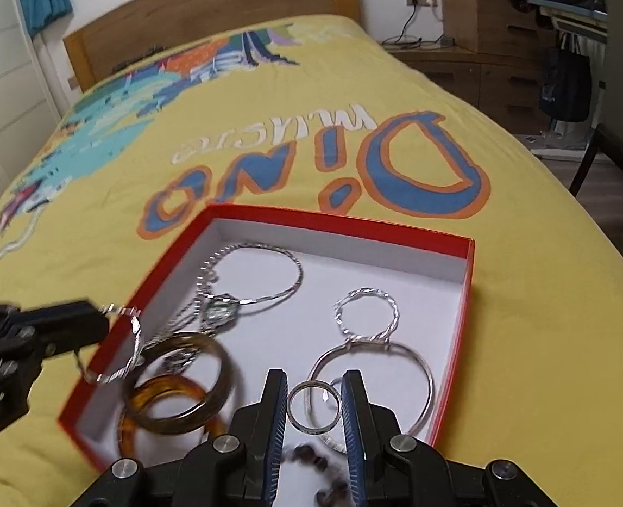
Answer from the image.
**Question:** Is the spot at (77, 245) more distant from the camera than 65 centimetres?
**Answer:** No.

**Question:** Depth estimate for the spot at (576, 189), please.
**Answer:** It's roughly 74.2 centimetres from the lens.

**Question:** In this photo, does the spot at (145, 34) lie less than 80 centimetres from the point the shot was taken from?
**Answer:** No.

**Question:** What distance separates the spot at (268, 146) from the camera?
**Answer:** Depth: 38.9 centimetres.

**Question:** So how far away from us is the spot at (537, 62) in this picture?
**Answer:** The spot at (537, 62) sits about 112.5 centimetres away.

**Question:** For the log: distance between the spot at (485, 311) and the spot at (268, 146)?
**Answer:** About 30.6 centimetres, straight-line.

